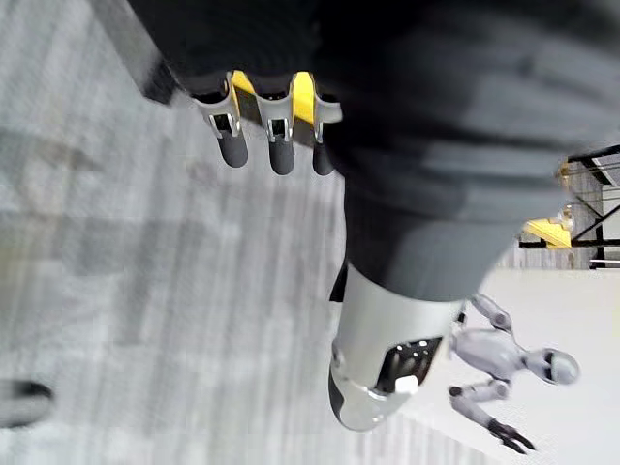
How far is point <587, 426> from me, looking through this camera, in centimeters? 55.9
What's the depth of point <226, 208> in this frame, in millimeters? 660
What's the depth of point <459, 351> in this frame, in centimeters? 81.0
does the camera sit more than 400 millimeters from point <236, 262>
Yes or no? Yes.
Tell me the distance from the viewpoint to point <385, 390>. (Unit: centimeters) 10.2
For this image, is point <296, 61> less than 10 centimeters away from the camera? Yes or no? Yes.
